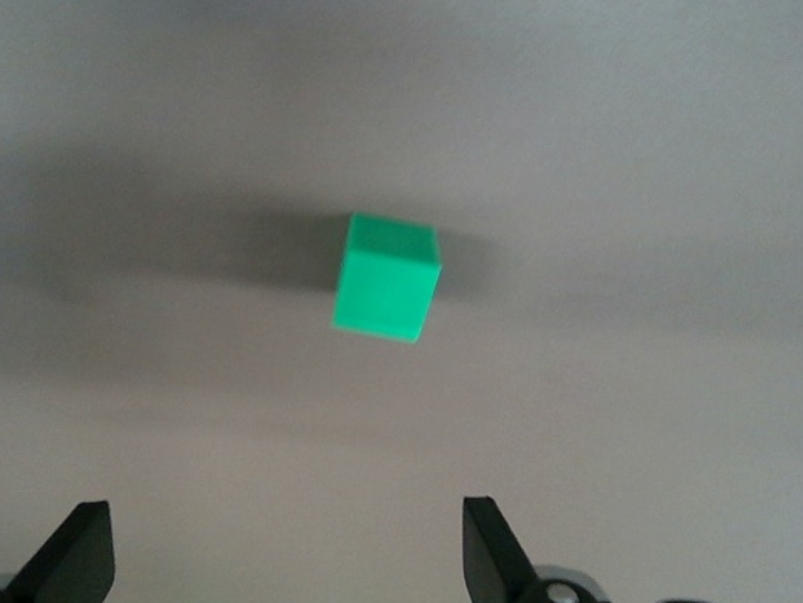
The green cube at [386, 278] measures 3.6 cm across.
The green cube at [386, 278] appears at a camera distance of 22.9 cm.
